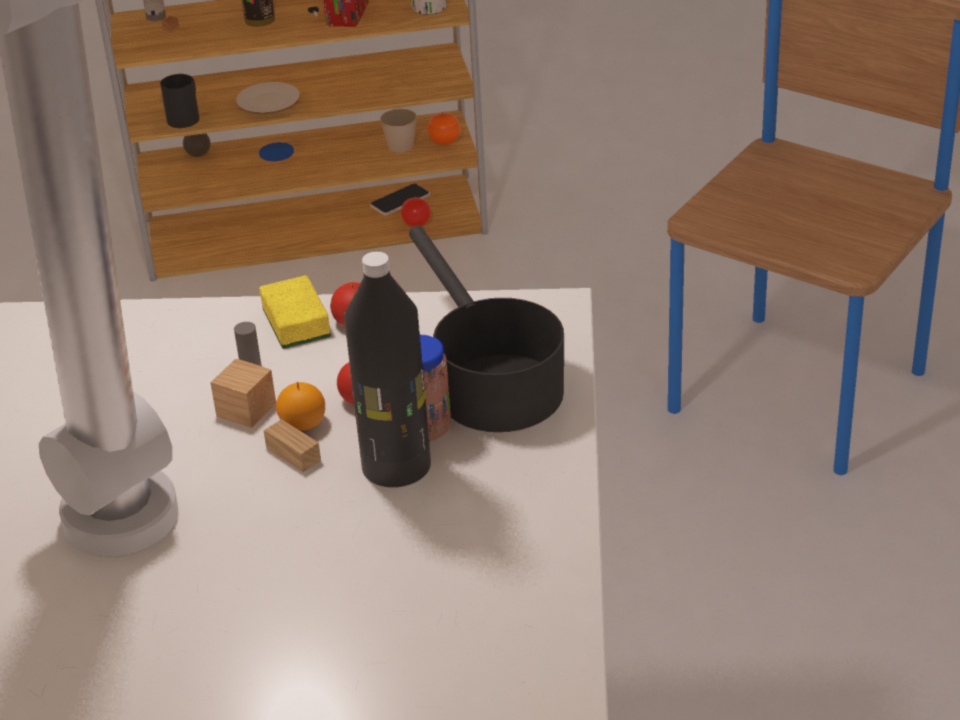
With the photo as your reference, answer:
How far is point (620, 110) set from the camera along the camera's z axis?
4761 millimetres

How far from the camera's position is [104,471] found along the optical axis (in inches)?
80.73

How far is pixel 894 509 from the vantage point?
11.279 ft

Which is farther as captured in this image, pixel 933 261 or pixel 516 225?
pixel 516 225

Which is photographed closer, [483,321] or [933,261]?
[483,321]

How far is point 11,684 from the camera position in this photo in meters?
1.962

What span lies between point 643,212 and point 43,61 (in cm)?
275.6

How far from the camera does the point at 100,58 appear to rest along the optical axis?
203.32 inches

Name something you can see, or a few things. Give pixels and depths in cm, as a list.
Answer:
- block (292, 445): 222.7 cm
- sponge (295, 312): 244.6 cm

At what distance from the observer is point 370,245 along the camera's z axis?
4.270 m

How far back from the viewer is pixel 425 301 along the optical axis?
8.265ft

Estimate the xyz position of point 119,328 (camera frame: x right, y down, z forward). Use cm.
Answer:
(-40.2, -3.5, 197.2)

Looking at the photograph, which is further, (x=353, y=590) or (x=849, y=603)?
(x=849, y=603)

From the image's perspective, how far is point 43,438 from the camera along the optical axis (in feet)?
6.799

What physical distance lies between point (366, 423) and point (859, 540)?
59.82 inches

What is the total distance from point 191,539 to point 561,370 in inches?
20.40

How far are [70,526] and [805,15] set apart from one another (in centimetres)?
197.4

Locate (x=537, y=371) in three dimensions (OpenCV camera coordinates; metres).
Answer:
(0.072, 0.014, 2.232)
